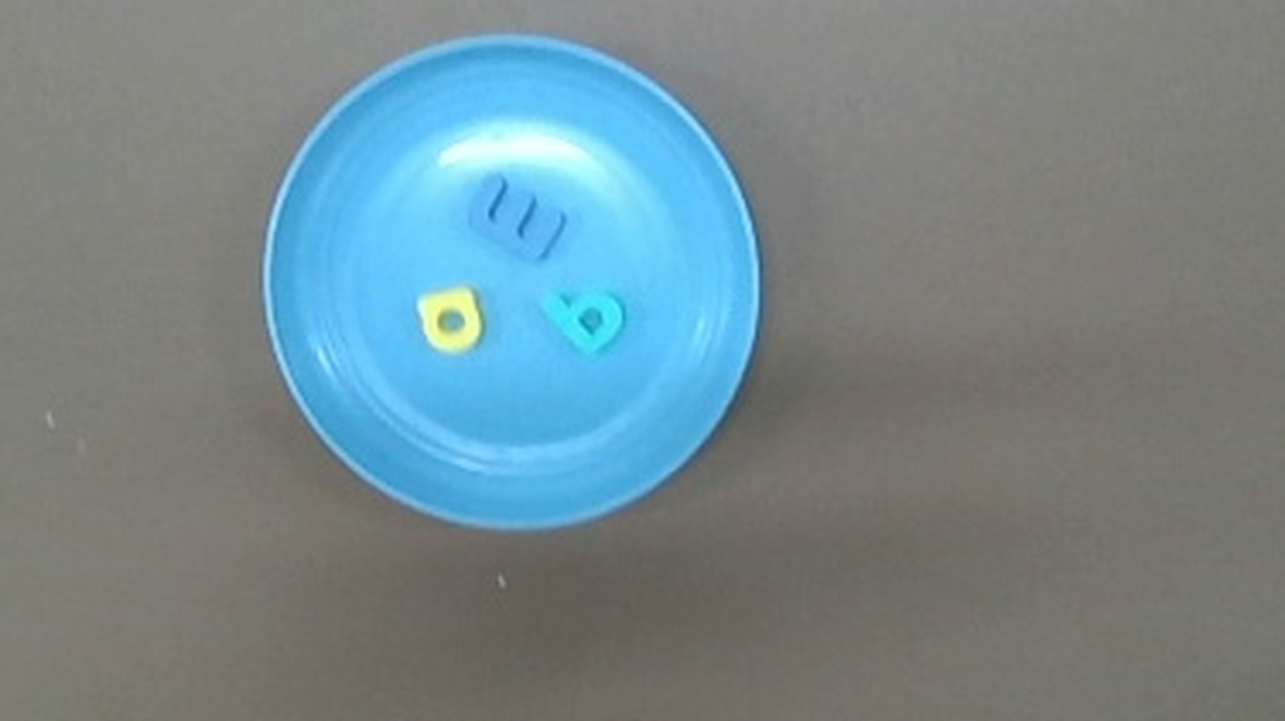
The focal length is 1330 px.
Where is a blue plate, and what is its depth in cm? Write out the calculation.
Pixel: (510, 247)
Opposite edges: (268, 283), (756, 283)
Span in the image = 756 - 268 = 488 px
Physical span ≈ 19.6 cm
Distance from the camera = focal length × physical span / span in the image = 1330 × 19.6 / 488 = 53.4 cm
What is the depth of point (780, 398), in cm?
55.5
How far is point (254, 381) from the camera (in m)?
0.562
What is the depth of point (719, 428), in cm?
55.8
